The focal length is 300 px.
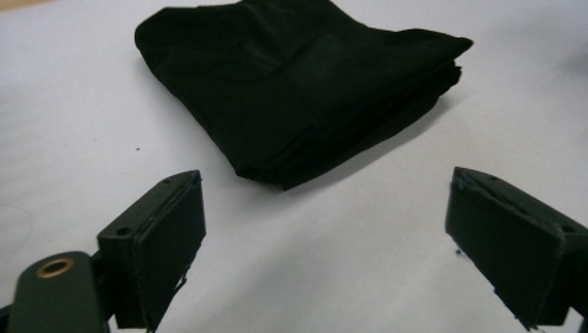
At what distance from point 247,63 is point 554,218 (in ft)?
0.560

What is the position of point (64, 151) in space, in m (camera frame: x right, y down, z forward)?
(-0.136, -0.009, 0.177)

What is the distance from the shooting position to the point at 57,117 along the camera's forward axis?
195mm

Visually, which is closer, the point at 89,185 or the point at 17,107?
the point at 89,185

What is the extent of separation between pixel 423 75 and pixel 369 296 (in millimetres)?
124

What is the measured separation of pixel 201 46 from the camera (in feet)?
0.679

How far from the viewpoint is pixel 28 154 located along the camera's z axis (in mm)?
174

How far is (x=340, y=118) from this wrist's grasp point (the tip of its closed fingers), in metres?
0.048

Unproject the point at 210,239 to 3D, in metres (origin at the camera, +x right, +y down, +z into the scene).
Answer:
(-0.041, 0.035, 0.146)

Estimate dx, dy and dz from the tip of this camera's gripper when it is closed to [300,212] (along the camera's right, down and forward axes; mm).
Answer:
(-7, 17, 43)

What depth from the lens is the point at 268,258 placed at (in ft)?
0.462

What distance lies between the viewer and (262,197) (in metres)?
0.161

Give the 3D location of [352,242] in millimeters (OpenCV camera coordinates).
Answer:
(29, 37, 147)

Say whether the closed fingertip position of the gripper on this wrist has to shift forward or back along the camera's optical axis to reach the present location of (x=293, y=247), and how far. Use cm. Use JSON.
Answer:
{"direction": "forward", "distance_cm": 3.1}

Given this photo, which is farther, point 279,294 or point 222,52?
point 222,52

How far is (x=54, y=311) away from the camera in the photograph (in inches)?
1.94

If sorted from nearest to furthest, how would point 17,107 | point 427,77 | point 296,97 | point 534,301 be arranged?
point 534,301 < point 296,97 < point 427,77 < point 17,107

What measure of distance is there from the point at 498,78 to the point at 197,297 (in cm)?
26.4

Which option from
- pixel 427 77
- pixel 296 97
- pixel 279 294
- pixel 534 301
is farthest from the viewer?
pixel 427 77

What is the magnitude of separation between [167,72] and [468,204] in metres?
0.183

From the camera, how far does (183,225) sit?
0.082 metres

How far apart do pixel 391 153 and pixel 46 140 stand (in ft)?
0.691

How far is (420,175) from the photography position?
17.4 centimetres

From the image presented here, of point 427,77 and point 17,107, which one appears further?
point 17,107

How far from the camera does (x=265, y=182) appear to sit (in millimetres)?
166

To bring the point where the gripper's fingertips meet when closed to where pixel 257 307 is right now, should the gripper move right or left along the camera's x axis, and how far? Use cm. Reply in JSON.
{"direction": "left", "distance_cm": 2.5}
